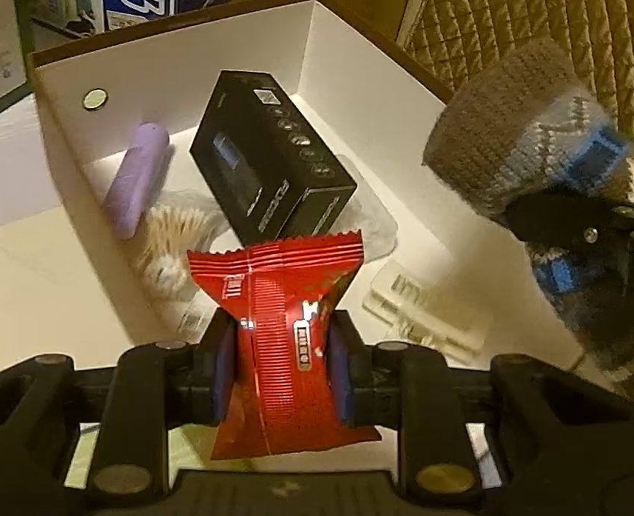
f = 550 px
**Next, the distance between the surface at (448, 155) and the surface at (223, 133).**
8.9 inches

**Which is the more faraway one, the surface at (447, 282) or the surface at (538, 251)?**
The surface at (447, 282)

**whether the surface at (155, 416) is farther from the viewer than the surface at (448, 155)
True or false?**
False

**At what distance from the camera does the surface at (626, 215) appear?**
6.4 inches

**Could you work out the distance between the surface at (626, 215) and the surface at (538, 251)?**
1.7 inches

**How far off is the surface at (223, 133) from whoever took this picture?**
15.1 inches

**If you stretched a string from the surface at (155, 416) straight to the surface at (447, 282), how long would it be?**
14.0 inches

